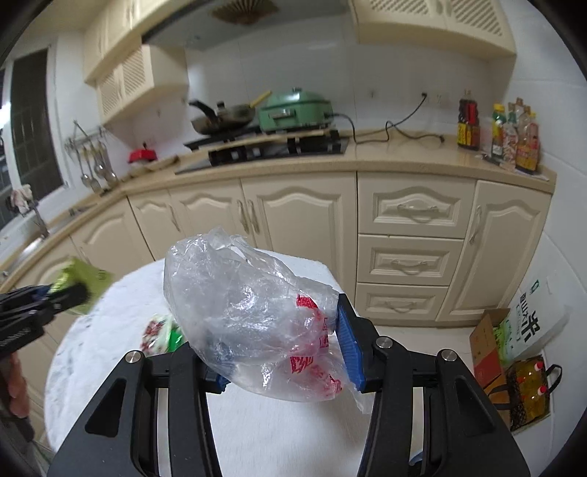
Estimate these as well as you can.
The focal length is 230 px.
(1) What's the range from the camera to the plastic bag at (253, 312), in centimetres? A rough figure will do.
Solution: ~9 cm.
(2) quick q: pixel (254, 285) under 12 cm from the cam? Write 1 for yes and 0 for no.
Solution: 1
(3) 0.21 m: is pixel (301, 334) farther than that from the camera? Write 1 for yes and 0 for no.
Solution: 0
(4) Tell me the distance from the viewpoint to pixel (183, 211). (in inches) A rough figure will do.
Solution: ~34 in.
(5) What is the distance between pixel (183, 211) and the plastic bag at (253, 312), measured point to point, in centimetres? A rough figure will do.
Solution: ~89 cm.
